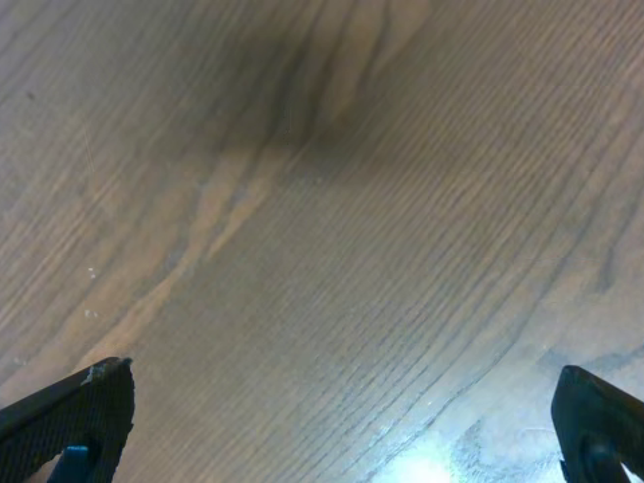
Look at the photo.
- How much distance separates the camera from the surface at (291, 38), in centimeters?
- 27.2 centimeters
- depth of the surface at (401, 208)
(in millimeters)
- 255 millimeters
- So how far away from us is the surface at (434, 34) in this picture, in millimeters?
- 255 millimeters
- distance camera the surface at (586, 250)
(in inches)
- 9.2 inches
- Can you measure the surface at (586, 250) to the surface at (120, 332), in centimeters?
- 28.9 centimeters
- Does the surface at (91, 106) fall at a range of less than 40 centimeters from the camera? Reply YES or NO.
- YES
